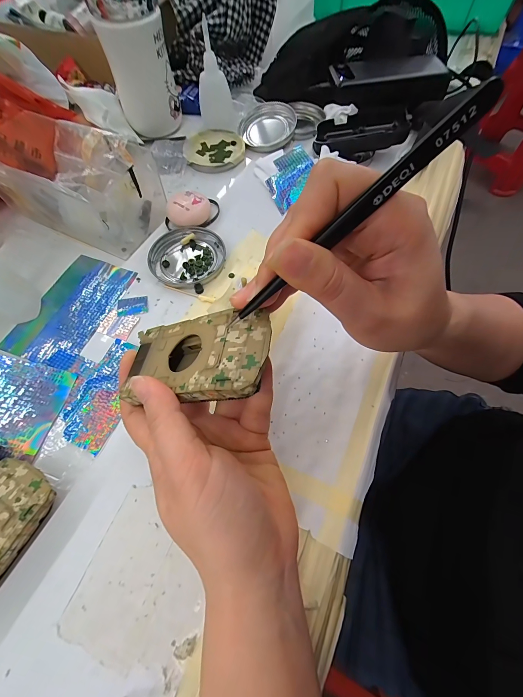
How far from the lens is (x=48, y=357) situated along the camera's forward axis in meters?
0.265

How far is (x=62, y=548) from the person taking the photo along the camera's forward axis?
8.03 inches

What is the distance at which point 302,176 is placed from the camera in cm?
34.2

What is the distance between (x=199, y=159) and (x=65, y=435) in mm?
368

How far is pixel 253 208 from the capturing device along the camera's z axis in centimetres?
34.9

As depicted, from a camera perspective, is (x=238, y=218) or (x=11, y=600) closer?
(x=11, y=600)

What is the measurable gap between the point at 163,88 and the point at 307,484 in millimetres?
486

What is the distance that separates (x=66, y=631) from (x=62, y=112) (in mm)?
519

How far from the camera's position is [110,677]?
0.174 meters

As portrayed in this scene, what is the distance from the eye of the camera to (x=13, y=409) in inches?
9.62

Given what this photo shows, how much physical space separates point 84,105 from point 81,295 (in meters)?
0.250

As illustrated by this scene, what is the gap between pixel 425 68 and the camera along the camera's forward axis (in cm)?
38.4

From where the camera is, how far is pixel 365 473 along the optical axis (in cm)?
22.4

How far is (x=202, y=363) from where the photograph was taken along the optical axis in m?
0.153

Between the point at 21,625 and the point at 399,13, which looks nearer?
the point at 21,625

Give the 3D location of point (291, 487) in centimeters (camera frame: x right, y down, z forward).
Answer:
(2.2, 10.1, 21.4)

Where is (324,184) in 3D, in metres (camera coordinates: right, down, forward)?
(0.024, -0.063, 0.112)

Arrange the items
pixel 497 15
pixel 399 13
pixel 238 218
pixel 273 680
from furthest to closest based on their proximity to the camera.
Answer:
pixel 497 15, pixel 399 13, pixel 238 218, pixel 273 680

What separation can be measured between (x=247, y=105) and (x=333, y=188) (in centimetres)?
43.3

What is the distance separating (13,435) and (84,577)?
4.78 inches

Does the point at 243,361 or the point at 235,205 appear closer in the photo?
the point at 243,361

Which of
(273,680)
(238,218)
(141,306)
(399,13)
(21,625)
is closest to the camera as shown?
(273,680)

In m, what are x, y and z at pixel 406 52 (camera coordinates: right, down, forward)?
(0.207, -0.423, 0.419)
